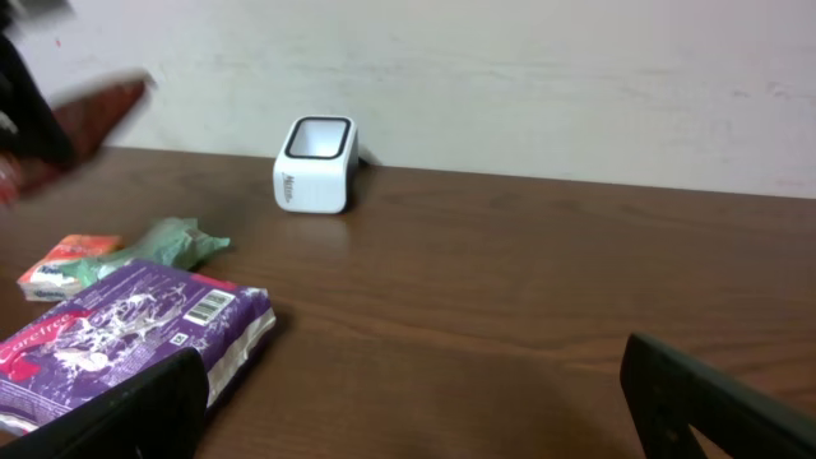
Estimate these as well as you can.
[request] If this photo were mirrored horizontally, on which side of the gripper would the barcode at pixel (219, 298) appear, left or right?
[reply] right
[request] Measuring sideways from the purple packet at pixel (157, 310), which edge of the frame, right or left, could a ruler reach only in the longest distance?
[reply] right
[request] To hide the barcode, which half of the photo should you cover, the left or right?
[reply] left
